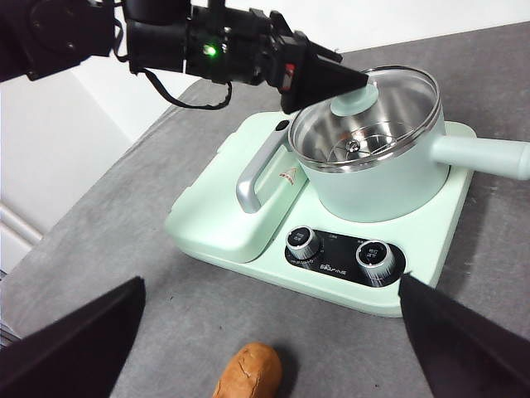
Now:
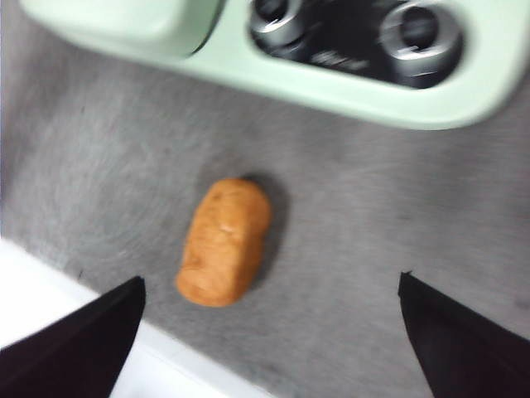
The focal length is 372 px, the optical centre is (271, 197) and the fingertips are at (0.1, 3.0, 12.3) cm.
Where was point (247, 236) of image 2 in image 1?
[261, 380]
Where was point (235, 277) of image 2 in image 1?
out of view
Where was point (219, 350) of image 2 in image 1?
out of view
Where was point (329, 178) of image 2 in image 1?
[326, 353]
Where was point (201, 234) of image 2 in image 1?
[230, 374]
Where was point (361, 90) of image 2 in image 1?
[345, 287]
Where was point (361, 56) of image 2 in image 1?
[346, 268]
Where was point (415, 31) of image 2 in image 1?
[373, 254]
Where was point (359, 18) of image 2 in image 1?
[345, 247]
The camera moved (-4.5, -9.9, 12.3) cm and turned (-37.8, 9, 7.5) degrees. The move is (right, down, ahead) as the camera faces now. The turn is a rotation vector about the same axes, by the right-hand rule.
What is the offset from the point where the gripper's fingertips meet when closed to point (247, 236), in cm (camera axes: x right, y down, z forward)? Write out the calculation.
In image 1: (261, 380)
Lens distortion: small
Corrected for the turn = (261, 380) rotated by (37.8, -9, -7.5) degrees = (210, 125)
Shift in y = 125 − 236 = -111 px
Pixels from centre = 125 − 197 = -72 px
Depth = (focal length × move down − pixels from centre × move ahead) / shift = (372 × (-9.9) − (-72) × 12.3) / (-111) = (-3682.8 − (-885.6)) / (-111) = -2797.2 / (-111) = 25.2 cm
Right of the camera = (x − centre x) × depth / focal length = (247 − 271) × 25.2 / 372 = -1.6 cm
Down from the camera = (y − centre y) × depth / focal length = (236 − 197) × 25.2 / 372 = 2.6 cm
Offset = (right, down, depth) − fingertips = (-1.6, 2.6, 25.2) − (0.1, 3.0, 12.3) = (-1.7, -0.4, 12.9) cm
If I closed now, would that point be between the fingertips? no
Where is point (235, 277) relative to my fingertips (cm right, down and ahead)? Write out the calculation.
In image 1: out of view, so can't triangulate
Depth ≈ 24.8 cm
Right of the camera = (x − centre x) × depth / focal length = (235 − 271) × 24.8 / 372 = -2.4 cm
Down from the camera = (y − centre y) × depth / focal length = (277 − 197) × 24.8 / 372 = 5.3 cm
Offset = (right, down, depth) − fingertips = (-2.4, 5.3, 24.8) − (0.1, 3.0, 12.3) = (-2.5, 2.3, 12.5) cm
If I closed now, would that point be between the fingertips? no
